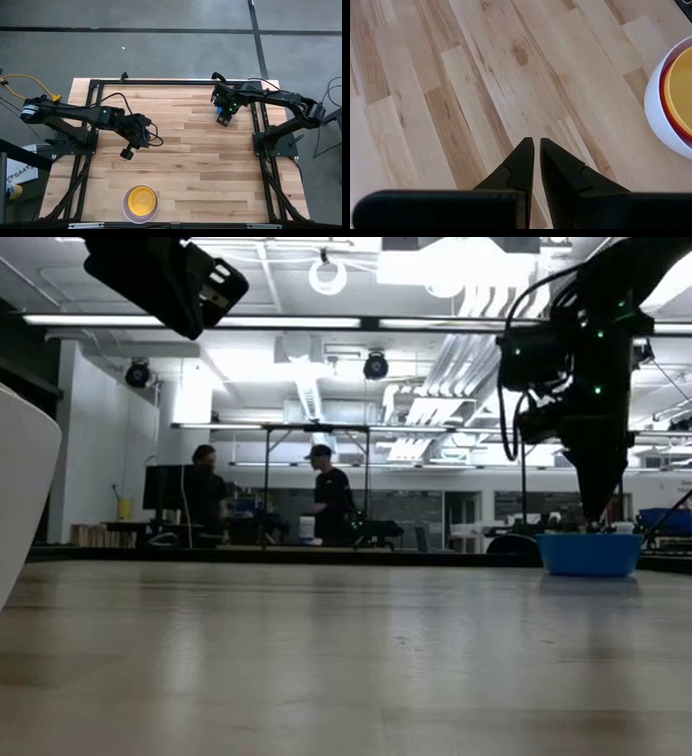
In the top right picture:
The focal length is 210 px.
The left/right gap between the gripper fingers and the pink-red bowl @ [663, 97] measures 15.0 cm right.
Depth-wise, along the approach, the pink-red bowl @ [663, 97] lies in front of the fingers by 12.7 cm.
